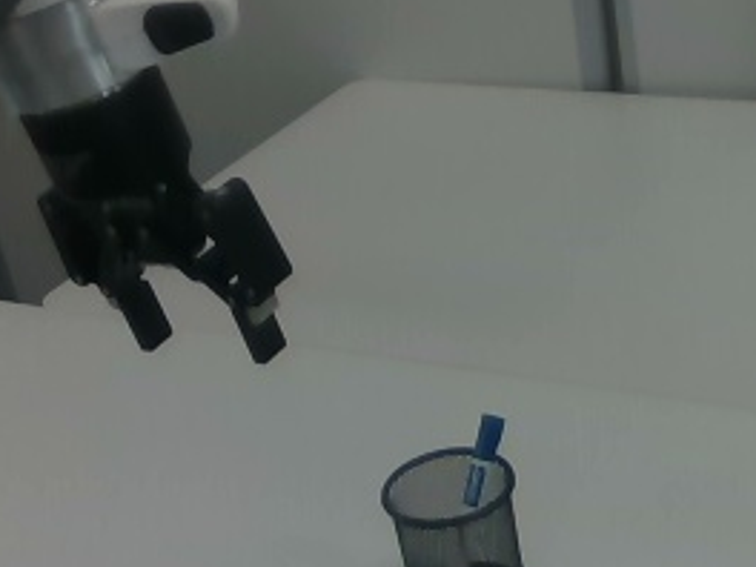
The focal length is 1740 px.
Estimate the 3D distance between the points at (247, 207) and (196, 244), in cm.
4.6
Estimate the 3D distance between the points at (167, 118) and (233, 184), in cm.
4.7
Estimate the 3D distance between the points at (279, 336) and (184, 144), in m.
0.113
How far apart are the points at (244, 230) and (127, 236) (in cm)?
8.1
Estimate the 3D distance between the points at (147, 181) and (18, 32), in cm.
9.7
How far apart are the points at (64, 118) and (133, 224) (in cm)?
6.8
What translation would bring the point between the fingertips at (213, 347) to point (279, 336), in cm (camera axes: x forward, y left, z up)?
-3.7, -4.4, 0.4
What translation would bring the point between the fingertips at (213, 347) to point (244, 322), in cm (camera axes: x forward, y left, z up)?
-5.0, -2.7, 1.0
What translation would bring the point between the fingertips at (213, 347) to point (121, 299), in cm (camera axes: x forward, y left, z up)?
0.1, 5.2, 2.8
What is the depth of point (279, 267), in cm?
91.8
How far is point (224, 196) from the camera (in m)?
0.890
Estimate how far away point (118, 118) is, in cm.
87.1
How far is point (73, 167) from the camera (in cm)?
88.2
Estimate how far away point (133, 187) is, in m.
0.888
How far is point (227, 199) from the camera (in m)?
0.891
